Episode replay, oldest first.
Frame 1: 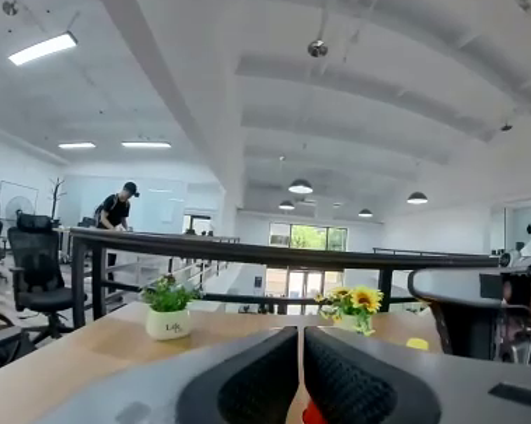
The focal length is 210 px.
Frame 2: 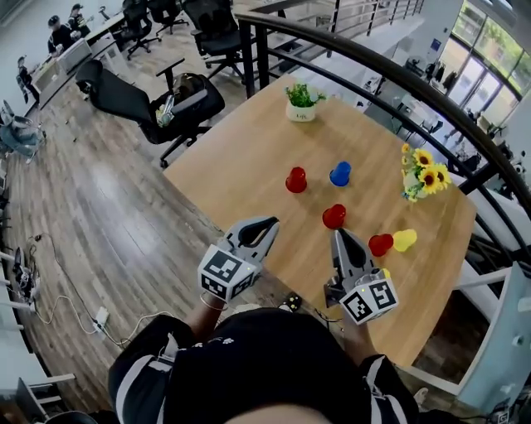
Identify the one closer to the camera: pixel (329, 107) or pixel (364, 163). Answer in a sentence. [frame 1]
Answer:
Between pixel (329, 107) and pixel (364, 163), the lens is nearest to pixel (329, 107).
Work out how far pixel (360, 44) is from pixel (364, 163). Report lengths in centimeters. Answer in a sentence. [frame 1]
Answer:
Going straight from pixel (360, 44) to pixel (364, 163) covers 330 cm.
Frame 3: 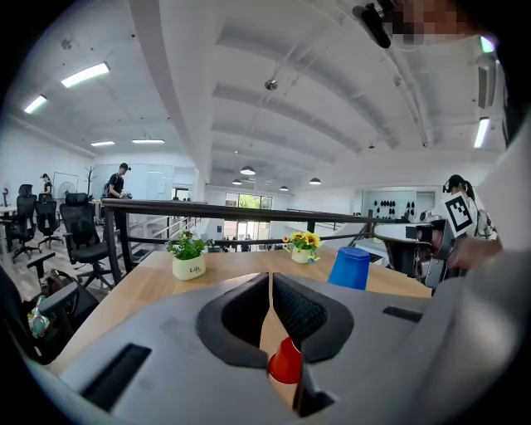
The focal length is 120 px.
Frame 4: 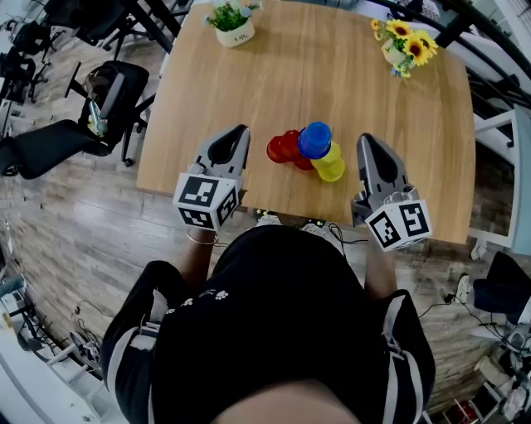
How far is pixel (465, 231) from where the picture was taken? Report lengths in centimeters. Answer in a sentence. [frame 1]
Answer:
The image puts pixel (465, 231) at a depth of 392 cm.
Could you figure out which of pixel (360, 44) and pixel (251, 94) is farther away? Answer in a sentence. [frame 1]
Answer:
Of pixel (360, 44) and pixel (251, 94), the one with the larger depth is pixel (251, 94).
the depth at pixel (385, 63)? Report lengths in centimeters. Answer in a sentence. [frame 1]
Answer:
The distance from the camera to pixel (385, 63) is 248 cm.
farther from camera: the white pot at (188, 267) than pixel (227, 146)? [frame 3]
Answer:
No.
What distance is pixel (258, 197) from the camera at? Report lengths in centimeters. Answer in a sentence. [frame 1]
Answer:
The distance between the lens and pixel (258, 197) is 620 cm.
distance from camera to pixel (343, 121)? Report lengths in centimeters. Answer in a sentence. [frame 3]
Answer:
The range from the camera to pixel (343, 121) is 287 cm.
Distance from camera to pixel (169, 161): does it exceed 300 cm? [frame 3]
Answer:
Yes.
